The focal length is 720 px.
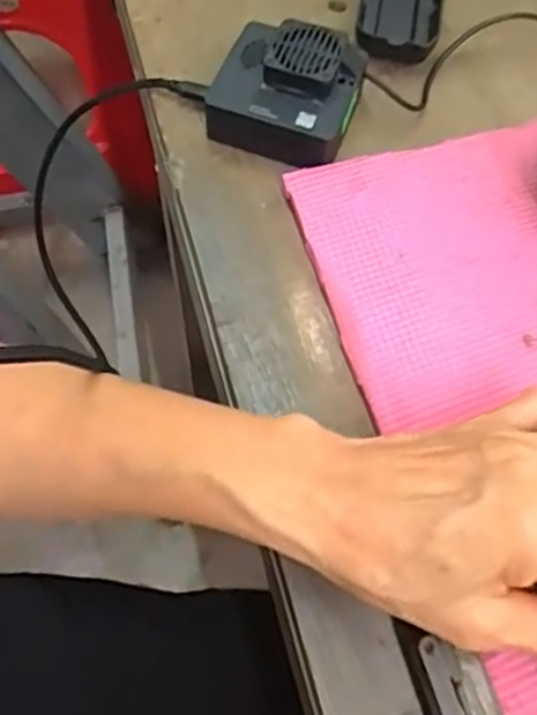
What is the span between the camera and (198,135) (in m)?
0.41

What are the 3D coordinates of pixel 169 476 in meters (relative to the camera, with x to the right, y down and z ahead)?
(-0.038, 0.044, 0.283)

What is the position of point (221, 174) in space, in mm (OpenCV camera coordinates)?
(-27, -105, 403)

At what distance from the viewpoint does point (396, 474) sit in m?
0.27

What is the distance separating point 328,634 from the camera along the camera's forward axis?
1.057 ft

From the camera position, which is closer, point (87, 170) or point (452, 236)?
point (452, 236)

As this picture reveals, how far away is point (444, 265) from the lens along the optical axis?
37.5 centimetres

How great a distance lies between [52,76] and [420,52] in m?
0.88

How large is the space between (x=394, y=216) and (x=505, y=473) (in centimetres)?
16.6

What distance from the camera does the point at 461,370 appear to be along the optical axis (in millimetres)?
355

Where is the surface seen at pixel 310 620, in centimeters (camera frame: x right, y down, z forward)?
(1.7, 10.6, 32.2)

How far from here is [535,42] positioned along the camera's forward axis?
0.45m

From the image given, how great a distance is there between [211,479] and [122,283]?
757mm

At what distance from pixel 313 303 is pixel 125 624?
0.26 m

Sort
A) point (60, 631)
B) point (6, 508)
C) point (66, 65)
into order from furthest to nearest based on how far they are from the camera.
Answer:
point (66, 65)
point (60, 631)
point (6, 508)

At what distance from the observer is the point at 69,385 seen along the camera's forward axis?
305mm

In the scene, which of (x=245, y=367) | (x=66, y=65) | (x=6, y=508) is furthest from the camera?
(x=66, y=65)

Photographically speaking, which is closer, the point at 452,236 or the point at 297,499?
the point at 297,499

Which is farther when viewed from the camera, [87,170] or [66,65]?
[66,65]

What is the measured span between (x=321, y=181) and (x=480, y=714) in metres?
0.25

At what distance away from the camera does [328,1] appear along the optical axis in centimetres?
45.3

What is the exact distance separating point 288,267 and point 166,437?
0.13 m

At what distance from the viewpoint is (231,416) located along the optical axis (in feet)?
1.00
